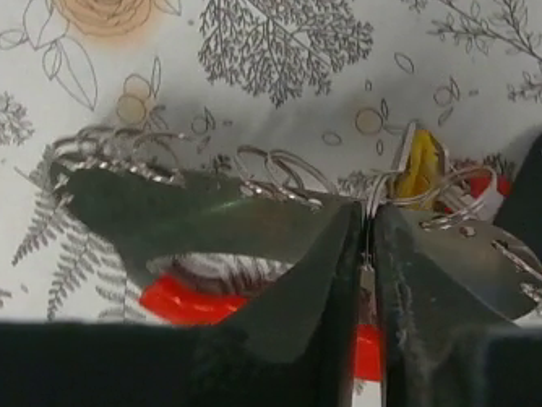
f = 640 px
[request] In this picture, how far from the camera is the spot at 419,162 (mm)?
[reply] 197
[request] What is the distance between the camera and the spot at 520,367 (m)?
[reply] 0.033
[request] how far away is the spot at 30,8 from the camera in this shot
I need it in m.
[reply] 0.222
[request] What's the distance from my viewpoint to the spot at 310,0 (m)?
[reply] 0.198
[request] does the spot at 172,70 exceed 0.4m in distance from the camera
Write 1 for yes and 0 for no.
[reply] 0
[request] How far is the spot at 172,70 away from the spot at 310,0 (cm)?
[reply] 5.2
